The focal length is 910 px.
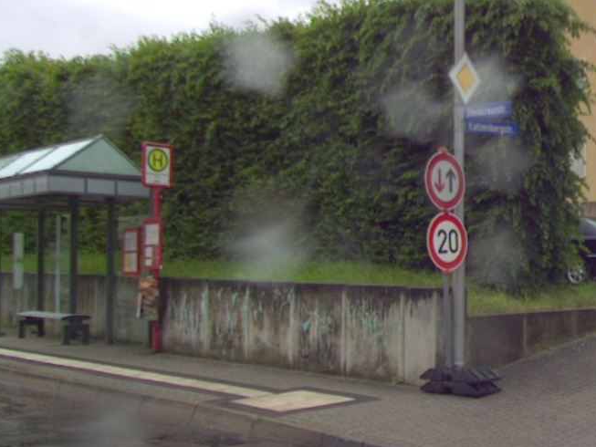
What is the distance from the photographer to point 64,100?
68.6 ft

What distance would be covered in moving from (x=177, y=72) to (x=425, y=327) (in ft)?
29.1

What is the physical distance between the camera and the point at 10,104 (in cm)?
2189

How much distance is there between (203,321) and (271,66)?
445 cm

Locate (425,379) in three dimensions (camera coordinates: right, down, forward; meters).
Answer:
(1.36, 1.61, 9.62)

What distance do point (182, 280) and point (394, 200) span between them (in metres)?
3.39

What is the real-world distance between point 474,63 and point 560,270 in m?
3.53

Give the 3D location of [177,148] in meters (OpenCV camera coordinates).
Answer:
(-2.10, -1.34, 17.52)

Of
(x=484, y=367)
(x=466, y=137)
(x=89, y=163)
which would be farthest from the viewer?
(x=89, y=163)

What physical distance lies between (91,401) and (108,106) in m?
9.87

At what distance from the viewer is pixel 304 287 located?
449 inches

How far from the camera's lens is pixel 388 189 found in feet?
43.1

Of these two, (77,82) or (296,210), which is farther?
(77,82)

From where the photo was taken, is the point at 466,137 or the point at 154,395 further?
the point at 466,137

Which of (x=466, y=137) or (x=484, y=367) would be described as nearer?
(x=484, y=367)

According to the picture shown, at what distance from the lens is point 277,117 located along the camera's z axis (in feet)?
50.3

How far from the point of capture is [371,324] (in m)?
10.3

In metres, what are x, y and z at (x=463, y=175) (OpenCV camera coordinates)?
(1.74, -0.49, 9.49)

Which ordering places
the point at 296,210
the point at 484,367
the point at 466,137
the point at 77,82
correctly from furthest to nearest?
1. the point at 77,82
2. the point at 296,210
3. the point at 466,137
4. the point at 484,367

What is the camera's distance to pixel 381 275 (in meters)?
12.5

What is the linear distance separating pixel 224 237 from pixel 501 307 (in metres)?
7.66

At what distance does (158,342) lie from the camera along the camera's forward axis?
1409 centimetres

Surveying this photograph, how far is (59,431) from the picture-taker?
2065 cm
